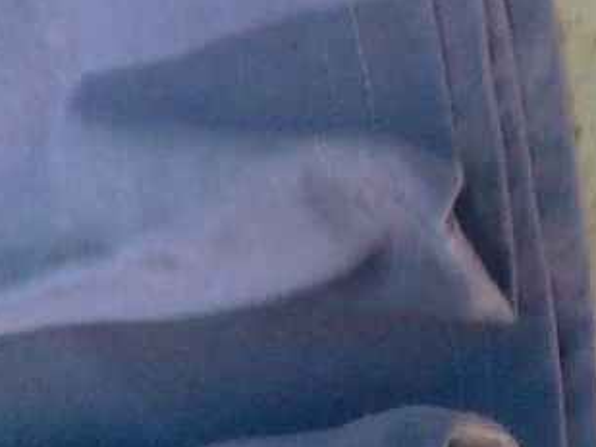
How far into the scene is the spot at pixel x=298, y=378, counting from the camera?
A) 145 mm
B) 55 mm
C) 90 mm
A) 145 mm
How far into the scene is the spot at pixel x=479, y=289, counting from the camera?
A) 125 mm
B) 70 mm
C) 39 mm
A) 125 mm
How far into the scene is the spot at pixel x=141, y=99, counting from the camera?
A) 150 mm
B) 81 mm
A) 150 mm
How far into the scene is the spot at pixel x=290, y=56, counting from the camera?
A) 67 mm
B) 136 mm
B) 136 mm
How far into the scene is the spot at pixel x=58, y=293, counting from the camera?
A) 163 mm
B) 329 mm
A) 163 mm
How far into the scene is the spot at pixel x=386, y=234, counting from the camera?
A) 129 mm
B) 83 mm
A) 129 mm
